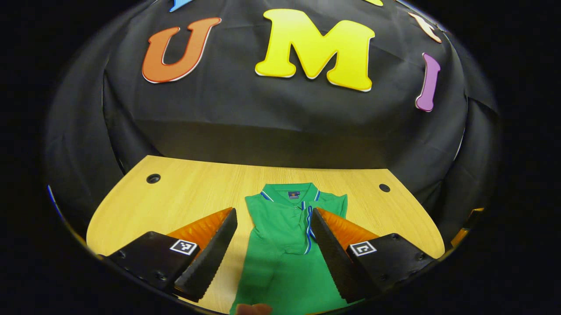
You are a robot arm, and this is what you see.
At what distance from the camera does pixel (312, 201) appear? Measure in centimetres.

Estimated at 37.9 cm.

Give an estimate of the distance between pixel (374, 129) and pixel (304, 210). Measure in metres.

Around 0.413 m, point to point.

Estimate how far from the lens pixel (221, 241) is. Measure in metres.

Its depth is about 0.090 m.

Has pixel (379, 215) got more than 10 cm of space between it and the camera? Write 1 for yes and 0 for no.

1

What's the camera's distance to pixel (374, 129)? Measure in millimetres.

Approximately 428 mm.

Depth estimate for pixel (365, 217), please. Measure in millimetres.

Maybe 341 mm.

